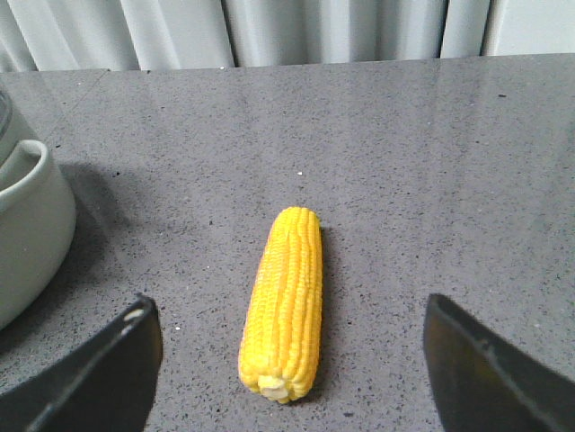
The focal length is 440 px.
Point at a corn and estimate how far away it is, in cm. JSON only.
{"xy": [278, 359], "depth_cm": 26.7}
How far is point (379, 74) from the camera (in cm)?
61.0
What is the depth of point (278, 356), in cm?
26.8
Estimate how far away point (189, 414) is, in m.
0.29
